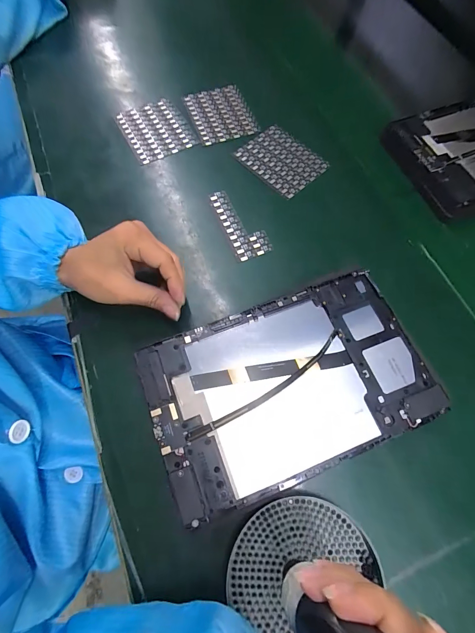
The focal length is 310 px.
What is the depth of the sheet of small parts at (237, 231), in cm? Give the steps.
Edges: (223, 191), (255, 257)
Real size ≈ 8.5 cm
Size in the image = √((255 - 223)² + (257 - 191)²) = 73 px
Distance from the camera = focal length × real size / size in the image = 310 × 8.5 / 73 = 36.1 cm
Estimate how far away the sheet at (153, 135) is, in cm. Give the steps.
Edges: (127, 142), (185, 118)
Real size ≈ 8.5 cm
Size in the image = √((185 - 127)² + (142 - 118)²) = 63 px
Distance from the camera = focal length × real size / size in the image = 310 × 8.5 / 63 = 41.8 cm
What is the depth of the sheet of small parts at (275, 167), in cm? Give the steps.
Edges: (252, 138), (310, 183)
Real size ≈ 9.5 cm
Size in the image = √((310 - 252)² + (183 - 138)²) = 73 px
Distance from the camera = focal length × real size / size in the image = 310 × 9.5 / 73 = 40.3 cm
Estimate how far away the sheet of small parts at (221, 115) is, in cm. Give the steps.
Edges: (191, 122), (249, 107)
Real size ≈ 8.2 cm
Size in the image = √((249 - 191)² + (122 - 107)²) = 60 px
Distance from the camera = focal length × real size / size in the image = 310 × 8.2 / 60 = 42.4 cm
